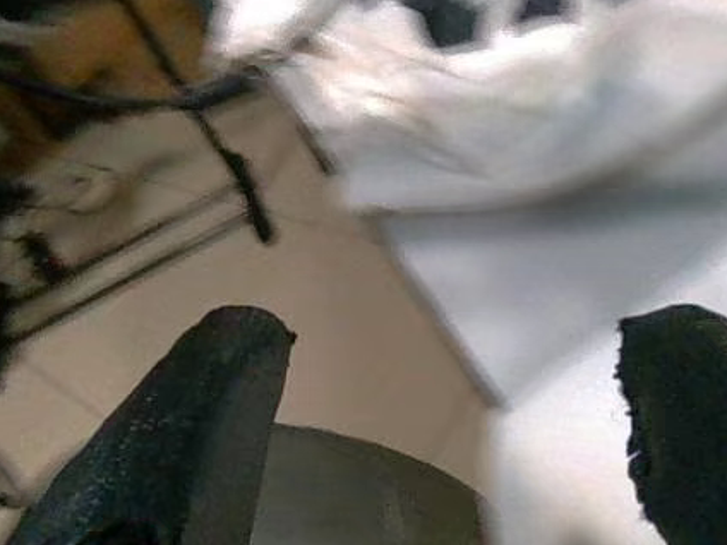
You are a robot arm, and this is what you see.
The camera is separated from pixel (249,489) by 8.9 cm.
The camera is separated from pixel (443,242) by 21.1 cm.
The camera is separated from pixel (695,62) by 19.7 cm.
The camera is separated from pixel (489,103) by 22.3 cm.
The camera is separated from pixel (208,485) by 7.1 cm.
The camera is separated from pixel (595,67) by 21.2 cm.
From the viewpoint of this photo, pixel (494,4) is 27.3 cm away.
